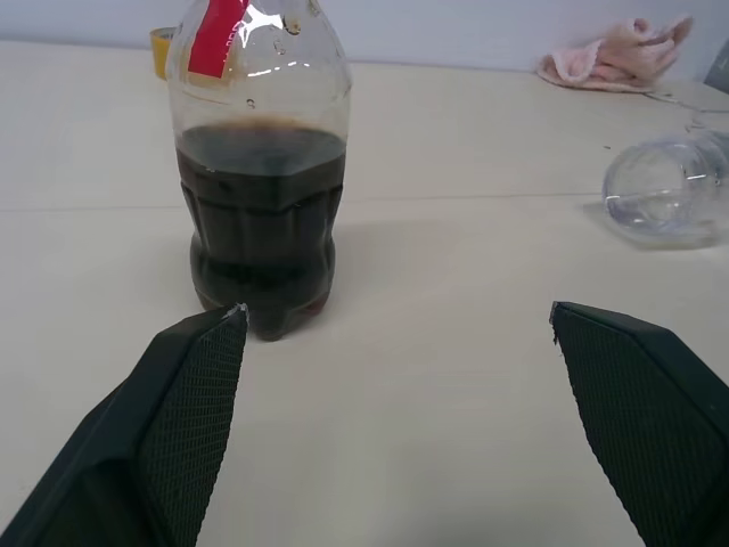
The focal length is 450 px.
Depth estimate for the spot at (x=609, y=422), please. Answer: 8.0 cm or so.
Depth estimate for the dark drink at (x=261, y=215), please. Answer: 15.8 cm or so.
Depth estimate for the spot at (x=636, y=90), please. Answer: 70.5 cm or so.
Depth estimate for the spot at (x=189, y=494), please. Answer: 6.8 cm or so.
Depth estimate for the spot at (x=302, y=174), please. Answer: 15.5 cm or so.
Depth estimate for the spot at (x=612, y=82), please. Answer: 69.1 cm or so.
